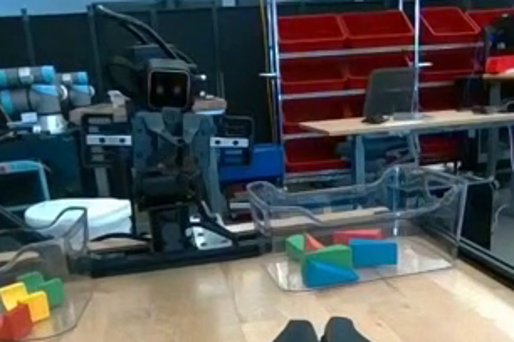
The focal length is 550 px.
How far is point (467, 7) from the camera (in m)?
4.543
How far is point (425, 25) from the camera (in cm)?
413.2
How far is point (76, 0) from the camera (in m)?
4.485
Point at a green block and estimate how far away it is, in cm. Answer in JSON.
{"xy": [335, 253], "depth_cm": 66.9}
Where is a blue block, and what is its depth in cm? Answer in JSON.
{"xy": [375, 252], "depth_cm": 68.1}
